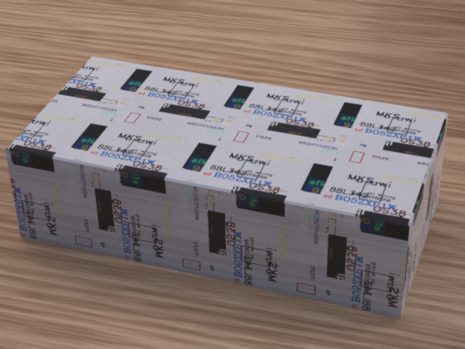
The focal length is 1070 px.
Q1. Less than 200 mm from the camera: is that where the box located at (234,181) is? True or false?
A1. False.

Q2. If you measured straight from the box located at (234,181) to point (104,106) with a ruler, what would you get?
A2. ~85 mm.

Q3. Nearer to camera: point (104,106), or point (106,37)?
A3. Point (104,106).

Q4. Is the separation between point (393,291) and the camera under 900 mm? True or false?
A4. True.

